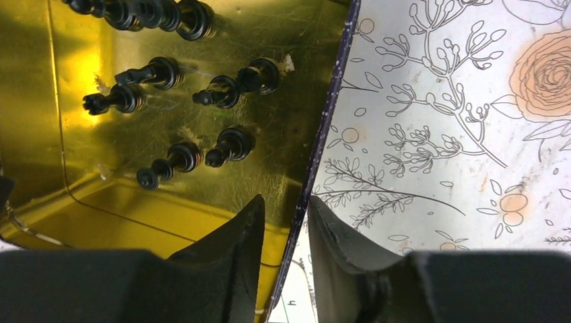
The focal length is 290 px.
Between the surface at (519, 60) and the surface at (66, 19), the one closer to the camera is the surface at (519, 60).
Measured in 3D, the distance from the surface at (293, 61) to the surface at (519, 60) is 0.104 m.
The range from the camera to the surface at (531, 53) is 0.129 m.
